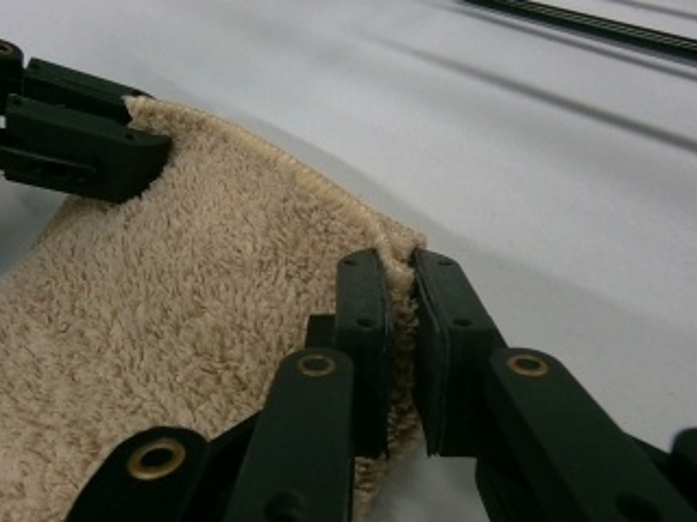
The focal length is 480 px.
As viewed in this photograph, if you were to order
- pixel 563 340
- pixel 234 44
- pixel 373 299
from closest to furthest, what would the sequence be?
pixel 373 299, pixel 563 340, pixel 234 44

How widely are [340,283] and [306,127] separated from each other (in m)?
0.084

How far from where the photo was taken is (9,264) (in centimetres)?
16.9

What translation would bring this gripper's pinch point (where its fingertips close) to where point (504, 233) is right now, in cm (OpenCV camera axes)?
(2.9, -1.3, 0.5)

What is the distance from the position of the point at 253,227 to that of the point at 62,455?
6.3cm

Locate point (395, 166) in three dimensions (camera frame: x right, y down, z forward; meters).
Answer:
(0.013, -0.027, 0.136)

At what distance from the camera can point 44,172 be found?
131mm

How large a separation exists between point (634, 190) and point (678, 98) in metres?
0.029

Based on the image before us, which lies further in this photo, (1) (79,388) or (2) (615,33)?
(2) (615,33)

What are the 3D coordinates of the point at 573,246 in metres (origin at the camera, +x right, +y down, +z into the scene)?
(0.053, -0.003, 0.111)

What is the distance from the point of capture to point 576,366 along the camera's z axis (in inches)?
3.96

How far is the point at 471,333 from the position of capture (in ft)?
0.233

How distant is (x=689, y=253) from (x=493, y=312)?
0.145 ft

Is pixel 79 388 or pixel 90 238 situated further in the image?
pixel 90 238

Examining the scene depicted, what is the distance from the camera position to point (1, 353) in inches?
4.67

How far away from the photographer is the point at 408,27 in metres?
0.157

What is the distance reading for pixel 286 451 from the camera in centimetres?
5.0

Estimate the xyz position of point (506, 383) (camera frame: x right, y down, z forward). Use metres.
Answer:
(0.021, 0.016, 0.063)

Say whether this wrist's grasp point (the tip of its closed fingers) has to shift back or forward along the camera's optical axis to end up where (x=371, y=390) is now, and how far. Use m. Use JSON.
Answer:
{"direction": "back", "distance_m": 0.039}

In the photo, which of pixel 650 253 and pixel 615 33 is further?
pixel 615 33

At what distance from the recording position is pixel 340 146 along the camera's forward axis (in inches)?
5.70

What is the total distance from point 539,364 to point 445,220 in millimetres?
63

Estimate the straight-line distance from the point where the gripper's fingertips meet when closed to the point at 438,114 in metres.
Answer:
0.059

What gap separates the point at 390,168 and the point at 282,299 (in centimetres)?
5.5

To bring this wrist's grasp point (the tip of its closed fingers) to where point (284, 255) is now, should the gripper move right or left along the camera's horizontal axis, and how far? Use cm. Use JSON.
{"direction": "left", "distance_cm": 2.5}

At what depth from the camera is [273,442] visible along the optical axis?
0.051 m

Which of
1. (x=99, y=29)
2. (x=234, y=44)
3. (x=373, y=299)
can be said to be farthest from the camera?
(x=99, y=29)
